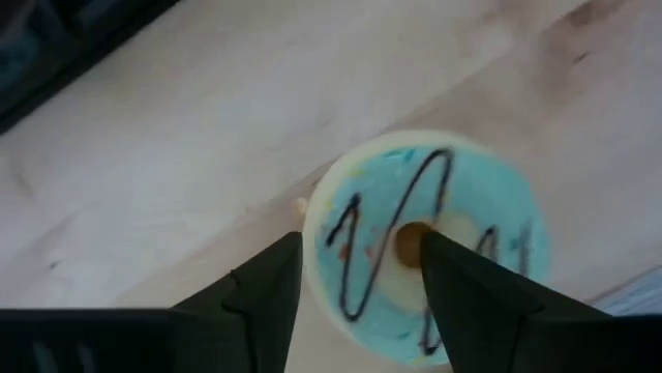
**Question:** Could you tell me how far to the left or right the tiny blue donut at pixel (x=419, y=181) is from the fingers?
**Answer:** 0.017 m right

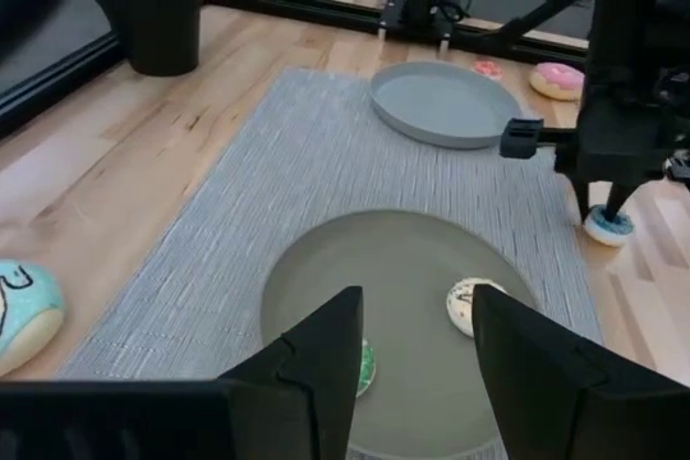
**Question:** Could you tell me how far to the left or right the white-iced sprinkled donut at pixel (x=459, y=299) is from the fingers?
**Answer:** 0.045 m right

